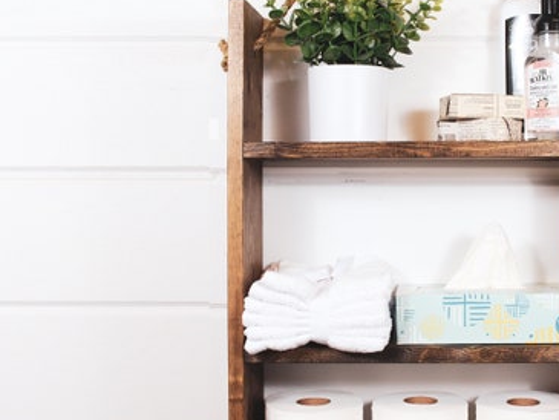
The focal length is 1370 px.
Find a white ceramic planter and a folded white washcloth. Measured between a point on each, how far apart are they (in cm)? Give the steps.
White ceramic planter: at (348, 103), depth ≈ 155.0 cm
Folded white washcloth: at (320, 307), depth ≈ 151.6 cm
Gap across the image ≈ 22.9 cm
Depth gap = 155.0 - 151.6 = 3.4 cm
Total distance = sqrt(gap across the image^2 + depth gap^2) = sqrt(22.9^2 + 3.4^2) = 23.2 cm
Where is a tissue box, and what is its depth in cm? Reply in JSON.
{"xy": [490, 315], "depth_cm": 153.5}
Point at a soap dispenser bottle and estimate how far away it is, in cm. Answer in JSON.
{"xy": [553, 77], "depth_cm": 153.0}
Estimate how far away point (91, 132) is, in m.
1.708
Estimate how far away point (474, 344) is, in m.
1.535
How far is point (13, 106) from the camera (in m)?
1.711
